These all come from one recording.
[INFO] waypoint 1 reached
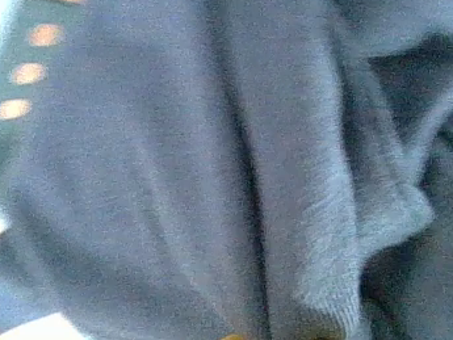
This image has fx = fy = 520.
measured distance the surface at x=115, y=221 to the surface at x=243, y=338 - 6 cm
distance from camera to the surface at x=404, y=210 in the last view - 10 cm
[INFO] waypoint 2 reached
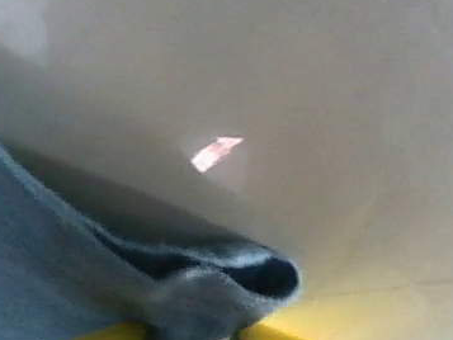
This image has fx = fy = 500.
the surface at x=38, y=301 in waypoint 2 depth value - 8 cm
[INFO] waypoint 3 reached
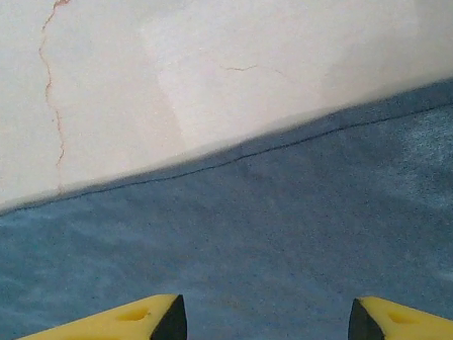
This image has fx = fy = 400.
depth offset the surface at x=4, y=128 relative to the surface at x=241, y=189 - 5 cm
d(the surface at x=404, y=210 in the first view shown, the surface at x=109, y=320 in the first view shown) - 8 cm
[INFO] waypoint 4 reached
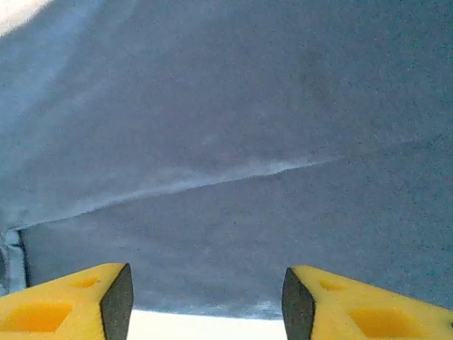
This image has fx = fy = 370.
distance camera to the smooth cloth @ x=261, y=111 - 17 cm
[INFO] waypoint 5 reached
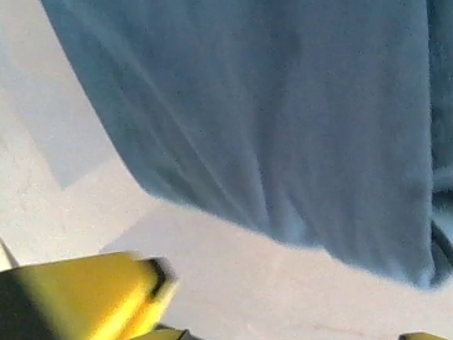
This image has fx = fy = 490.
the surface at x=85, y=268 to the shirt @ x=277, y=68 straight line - 10 cm
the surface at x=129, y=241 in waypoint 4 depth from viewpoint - 24 cm
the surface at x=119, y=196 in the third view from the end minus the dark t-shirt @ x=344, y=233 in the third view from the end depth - 5 cm
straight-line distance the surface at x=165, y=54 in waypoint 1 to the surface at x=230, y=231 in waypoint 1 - 4 cm
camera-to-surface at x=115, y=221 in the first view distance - 13 cm
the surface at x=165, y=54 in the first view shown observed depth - 11 cm
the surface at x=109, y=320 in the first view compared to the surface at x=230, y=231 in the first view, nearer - the surface at x=230, y=231 in the first view
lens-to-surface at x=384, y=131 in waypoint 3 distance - 12 cm
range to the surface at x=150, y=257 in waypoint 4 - 24 cm
